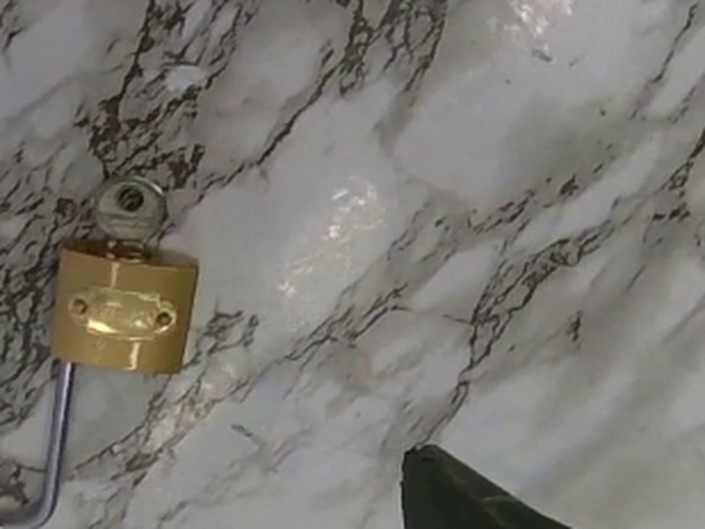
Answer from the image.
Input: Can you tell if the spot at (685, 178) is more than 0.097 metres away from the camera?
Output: yes
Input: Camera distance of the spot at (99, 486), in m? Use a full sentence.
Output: Along the camera's viewing axis, the spot at (99, 486) is 0.215 metres out.
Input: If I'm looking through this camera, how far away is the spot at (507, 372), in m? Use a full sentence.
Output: The camera is separated from the spot at (507, 372) by 0.230 metres.
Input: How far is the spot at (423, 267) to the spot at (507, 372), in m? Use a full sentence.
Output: A straight line from the spot at (423, 267) to the spot at (507, 372) would be 0.038 metres long.
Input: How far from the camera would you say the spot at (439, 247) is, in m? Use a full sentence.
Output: The z-distance from the camera to the spot at (439, 247) is 0.213 metres.
